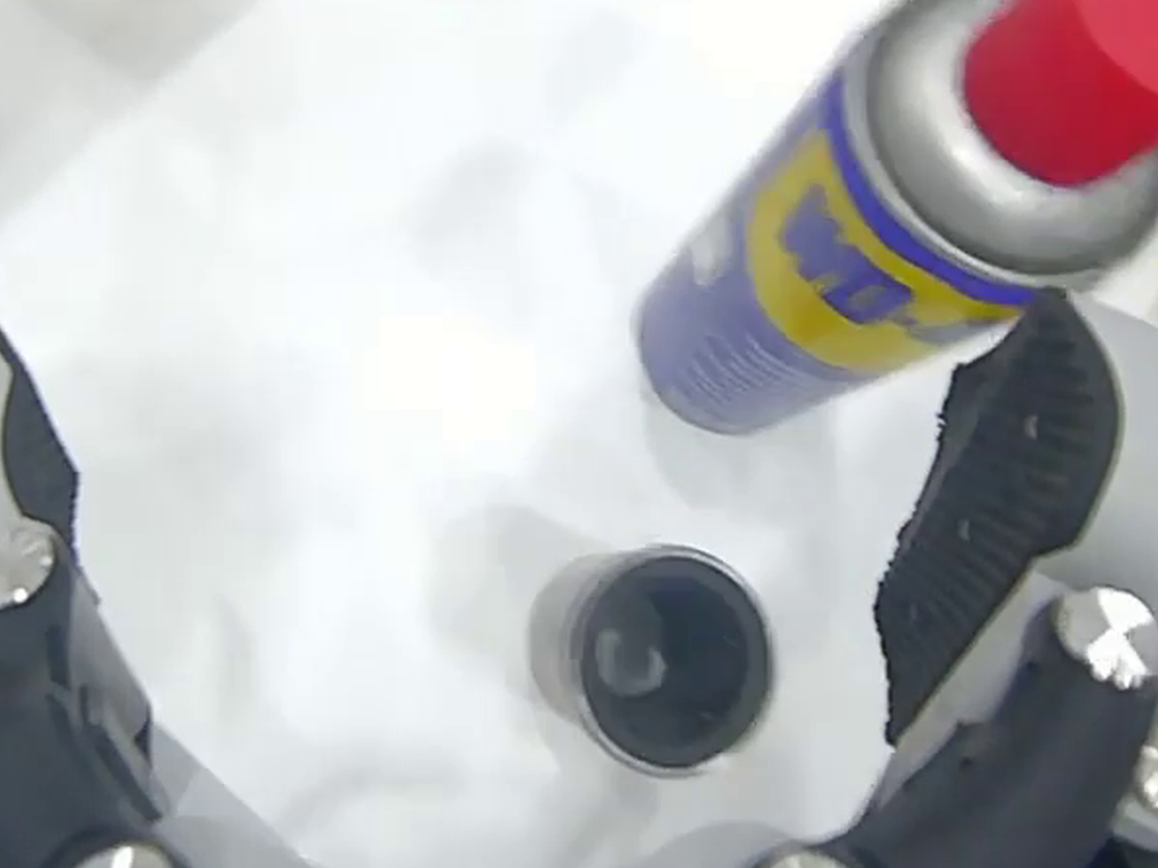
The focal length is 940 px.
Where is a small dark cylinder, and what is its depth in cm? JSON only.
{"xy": [665, 650], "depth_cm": 24.1}
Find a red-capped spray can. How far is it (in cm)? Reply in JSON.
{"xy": [850, 229], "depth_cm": 17.1}
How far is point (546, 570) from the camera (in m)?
0.289
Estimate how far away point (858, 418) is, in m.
0.309
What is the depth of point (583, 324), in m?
0.312
